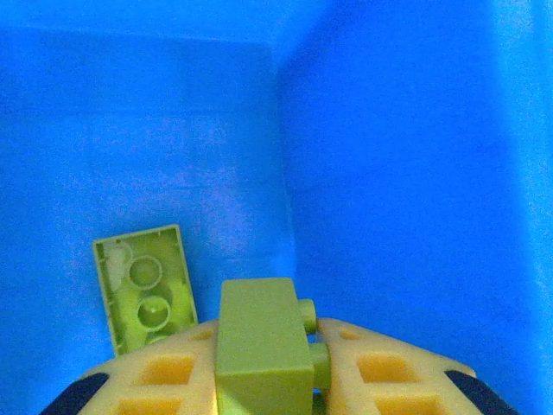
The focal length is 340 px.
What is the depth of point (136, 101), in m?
0.138
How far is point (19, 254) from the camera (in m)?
0.123
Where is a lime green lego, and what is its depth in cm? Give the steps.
Position in the image: (264, 341)
Opposite edges: (217, 346), (325, 346)
Apparent span = 325 - 217 = 108 px
Real span ~ 2.3 cm
Distance from the camera = focal length * real span / apparent span = 340 * 2.3 / 108 = 7.2 cm
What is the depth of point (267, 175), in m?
0.155
